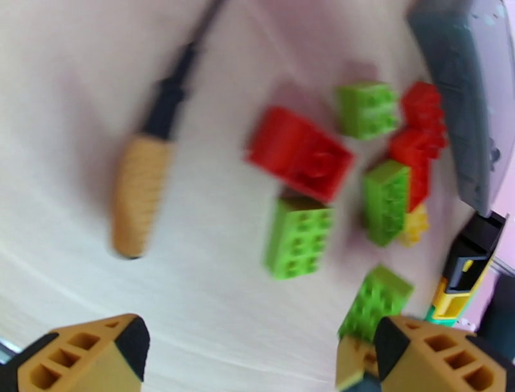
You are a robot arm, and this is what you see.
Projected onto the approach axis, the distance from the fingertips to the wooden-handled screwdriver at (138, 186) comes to three centimetres.
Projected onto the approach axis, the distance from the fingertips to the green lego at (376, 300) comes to five centimetres.
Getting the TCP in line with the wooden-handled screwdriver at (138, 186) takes five centimetres to the left and four centimetres up.
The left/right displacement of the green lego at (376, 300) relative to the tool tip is seven centimetres to the right.
